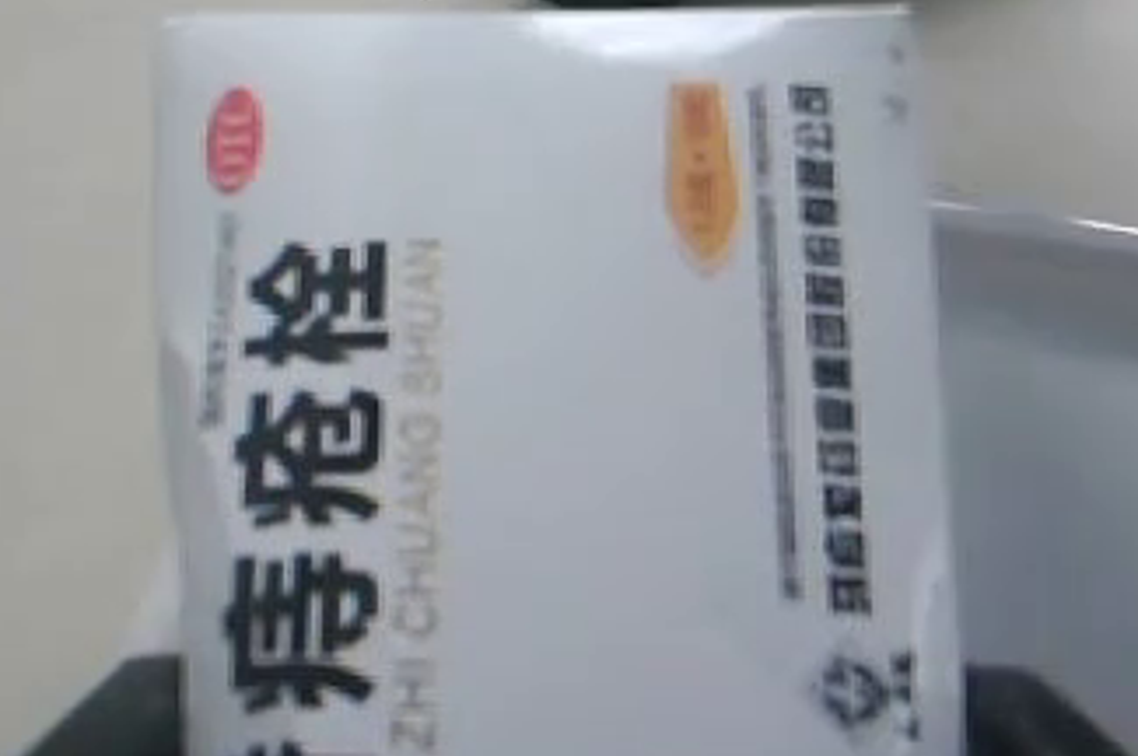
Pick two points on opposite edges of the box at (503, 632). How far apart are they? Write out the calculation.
Actual size: about 4.7 cm
Edge pixels: (188, 637), (958, 625)
Size in pixels = sqrt((958 - 188)^2 + (637 - 625)^2) = 770 px
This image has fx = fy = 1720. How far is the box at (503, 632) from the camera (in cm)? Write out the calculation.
Distance from the camera = focal length * actual size / size in pixels = 1720 * 4.7 / 770 = 10.5 cm
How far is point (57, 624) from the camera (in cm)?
28.1
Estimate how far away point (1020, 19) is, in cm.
33.5
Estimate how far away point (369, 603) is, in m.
0.103
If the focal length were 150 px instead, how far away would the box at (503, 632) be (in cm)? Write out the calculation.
Distance from the camera = focal length * actual size / size in pixels = 150 * 4.7 / 770 = 0.9 cm
